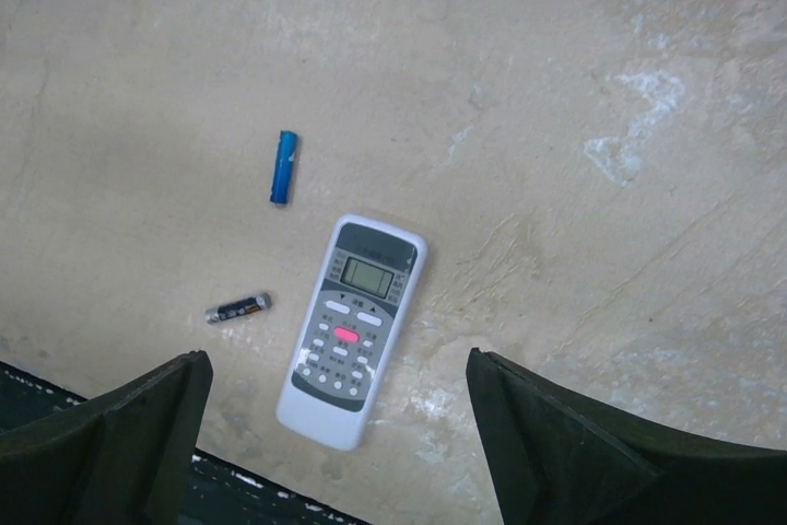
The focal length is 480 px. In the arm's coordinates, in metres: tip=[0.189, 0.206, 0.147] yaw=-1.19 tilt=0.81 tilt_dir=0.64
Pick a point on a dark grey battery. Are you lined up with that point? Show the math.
Dark grey battery: pixel (256, 303)
Where the gripper would land if lowered vertically: (395, 310)
Error right in the picture ≈ -0.086 m
Error up in the picture ≈ 0.000 m
Picture right, in the arm's axes = (cos(yaw), sin(yaw)) = (cos(-1.19), sin(-1.19)) = (0.372, -0.928)
Picture up, in the arm's axes = (-sin(yaw), cos(yaw)) = (0.928, 0.372)
Move = error right * picture right + error up * picture up = -0.086 * (0.372, -0.928) + 0.000 * (0.928, 0.372) = (-0.032, 0.080) m
New position = tip + move = (0.189, 0.206) + (-0.032, 0.080) = (0.157, 0.286) m
Distance to move = sqrt((-0.032)^2 + 0.080^2) = 0.086 m
Lined up (within 0.02 m)? 0.086 >= 0.02, so no
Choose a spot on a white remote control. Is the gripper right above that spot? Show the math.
White remote control: pixel (375, 254)
Where the gripper would land if lowered vertically: (395, 310)
Error right in the picture ≈ -0.012 m
Error up in the picture ≈ 0.030 m
Picture right, in the arm's axes = (cos(yaw), sin(yaw)) = (cos(-1.19), sin(-1.19)) = (0.372, -0.928)
Picture up, in the arm's axes = (-sin(yaw), cos(yaw)) = (0.928, 0.372)
Move = error right * picture right + error up * picture up = -0.012 * (0.372, -0.928) + 0.030 * (0.928, 0.372) = (0.023, 0.022) m
New position = tip + move = (0.189, 0.206) + (0.023, 0.022) = (0.212, 0.228) m
Distance to move = sqrt(0.023^2 + 0.022^2) = 0.032 m
Lined up (within 0.02 m)? 0.032 >= 0.02, so no
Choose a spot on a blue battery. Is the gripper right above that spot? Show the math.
Blue battery: pixel (289, 137)
Where the gripper would land if lowered vertically: (395, 310)
Error right in the picture ≈ -0.064 m
Error up in the picture ≈ 0.099 m
Picture right, in the arm's axes = (cos(yaw), sin(yaw)) = (cos(-1.19), sin(-1.19)) = (0.372, -0.928)
Picture up, in the arm's axes = (-sin(yaw), cos(yaw)) = (0.928, 0.372)
Move = error right * picture right + error up * picture up = -0.064 * (0.372, -0.928) + 0.099 * (0.928, 0.372) = (0.068, 0.096) m
New position = tip + move = (0.189, 0.206) + (0.068, 0.096) = (0.257, 0.302) m
Distance to move = sqrt(0.068^2 + 0.096^2) = 0.118 m
Lined up (within 0.02 m)? 0.118 >= 0.02, so no
